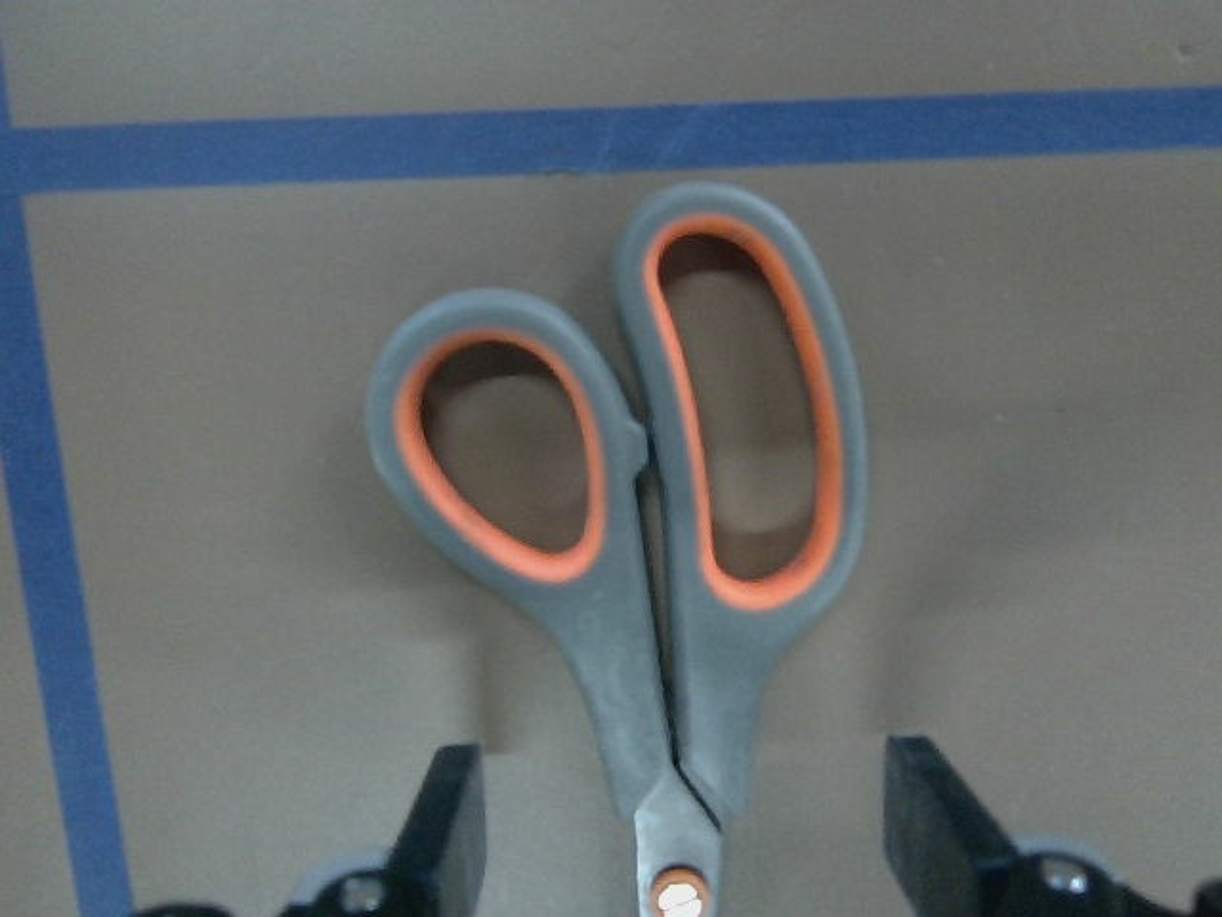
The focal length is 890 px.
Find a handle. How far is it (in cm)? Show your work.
Pixel: (732, 621)
Edges: (665, 504), (866, 477)
Size in pixels = sqrt((866 - 665)**2 + (504 - 477)**2) = 203 px
Physical size ~ 3.6 cm
Distance from the camera = focal length * physical size / size in pixels = 890 * 3.6 / 203 = 15.8 cm
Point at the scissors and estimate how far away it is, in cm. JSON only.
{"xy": [676, 746], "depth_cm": 15.3}
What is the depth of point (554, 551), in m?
0.154
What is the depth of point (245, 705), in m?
0.158
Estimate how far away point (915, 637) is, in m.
0.160
